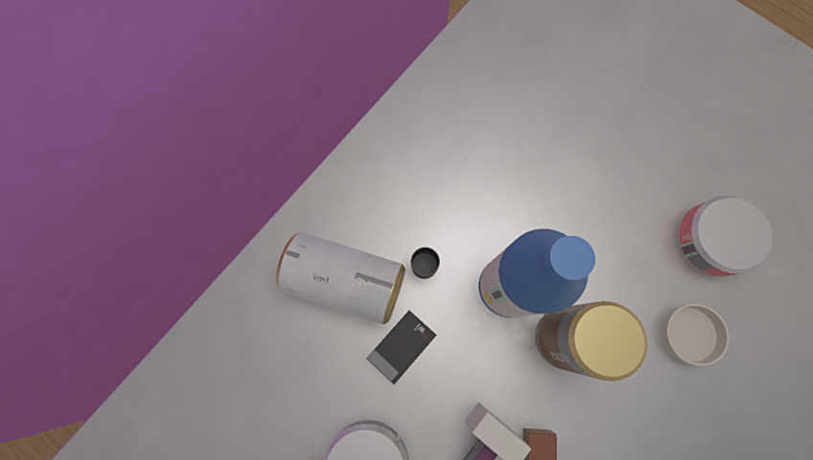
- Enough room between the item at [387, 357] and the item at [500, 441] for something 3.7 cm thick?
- Yes.
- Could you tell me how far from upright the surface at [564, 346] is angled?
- 0°.
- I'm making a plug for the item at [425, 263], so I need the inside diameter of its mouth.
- 2.9 cm.
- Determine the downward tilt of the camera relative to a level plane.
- 78°.
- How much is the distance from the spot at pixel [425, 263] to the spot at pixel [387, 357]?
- 11.0 cm.
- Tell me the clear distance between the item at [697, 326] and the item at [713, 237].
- 3.9 cm.
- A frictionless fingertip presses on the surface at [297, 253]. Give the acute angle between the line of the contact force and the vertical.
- 13°.
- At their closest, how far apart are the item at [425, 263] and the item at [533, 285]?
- 4.7 cm.
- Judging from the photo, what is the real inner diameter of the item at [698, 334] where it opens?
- 5.9 cm.
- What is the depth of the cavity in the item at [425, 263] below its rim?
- 3.2 cm.
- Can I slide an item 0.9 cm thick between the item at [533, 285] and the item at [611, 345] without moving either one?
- Yes.
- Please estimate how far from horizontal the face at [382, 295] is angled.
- 12°.
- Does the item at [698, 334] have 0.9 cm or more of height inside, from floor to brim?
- Yes.
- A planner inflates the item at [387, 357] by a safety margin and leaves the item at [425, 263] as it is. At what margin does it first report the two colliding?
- 3.7 cm.
